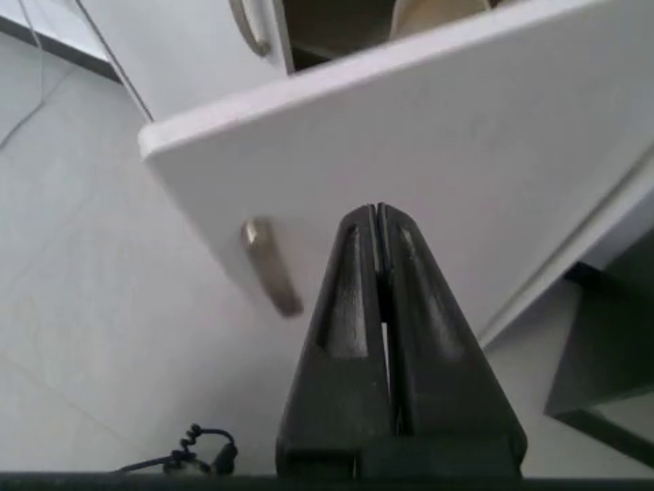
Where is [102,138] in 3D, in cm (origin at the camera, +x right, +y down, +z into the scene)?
(-61.3, -29.4, 125.3)

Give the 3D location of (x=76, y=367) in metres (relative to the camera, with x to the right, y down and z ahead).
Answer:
(-0.563, 0.275, 1.034)

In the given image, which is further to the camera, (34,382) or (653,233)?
(34,382)

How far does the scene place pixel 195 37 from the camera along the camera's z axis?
1.398ft

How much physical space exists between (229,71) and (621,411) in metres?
0.709

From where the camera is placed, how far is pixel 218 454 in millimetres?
929

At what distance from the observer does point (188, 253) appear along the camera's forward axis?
3.579ft

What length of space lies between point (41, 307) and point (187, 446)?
1.636 feet

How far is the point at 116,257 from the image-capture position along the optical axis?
1112 millimetres

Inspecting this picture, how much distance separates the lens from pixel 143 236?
1.122 m

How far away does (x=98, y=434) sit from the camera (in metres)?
0.980

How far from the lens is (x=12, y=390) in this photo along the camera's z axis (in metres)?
1.037

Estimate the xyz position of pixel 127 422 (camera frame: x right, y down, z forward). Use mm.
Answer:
(-427, 378, 979)

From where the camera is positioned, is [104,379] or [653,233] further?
[104,379]

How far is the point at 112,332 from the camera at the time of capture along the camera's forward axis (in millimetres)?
1050

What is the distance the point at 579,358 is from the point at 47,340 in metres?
1.139

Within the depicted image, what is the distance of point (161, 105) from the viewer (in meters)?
0.588

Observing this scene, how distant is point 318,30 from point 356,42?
4.5 centimetres

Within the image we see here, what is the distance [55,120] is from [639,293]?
146.1 cm

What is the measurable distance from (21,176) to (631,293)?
4.730 feet
